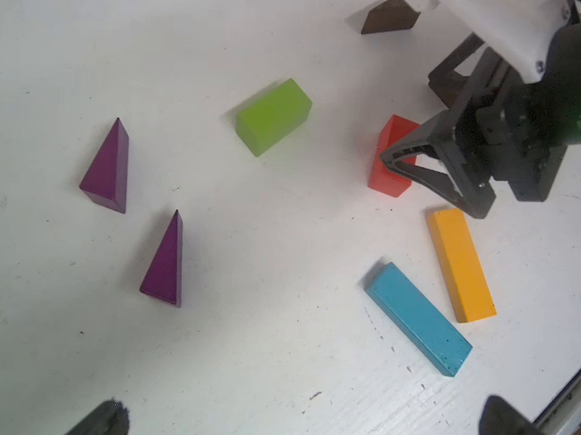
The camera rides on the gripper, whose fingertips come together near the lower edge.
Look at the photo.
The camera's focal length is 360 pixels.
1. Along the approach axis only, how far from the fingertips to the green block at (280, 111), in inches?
9.5 inches
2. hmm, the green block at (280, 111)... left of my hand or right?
Left
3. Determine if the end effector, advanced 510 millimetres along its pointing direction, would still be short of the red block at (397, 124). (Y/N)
N
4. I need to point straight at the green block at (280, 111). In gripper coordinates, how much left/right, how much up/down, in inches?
Left: 0.8 inches, then up: 1.0 inches
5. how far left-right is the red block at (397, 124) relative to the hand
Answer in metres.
Right: 0.082 metres
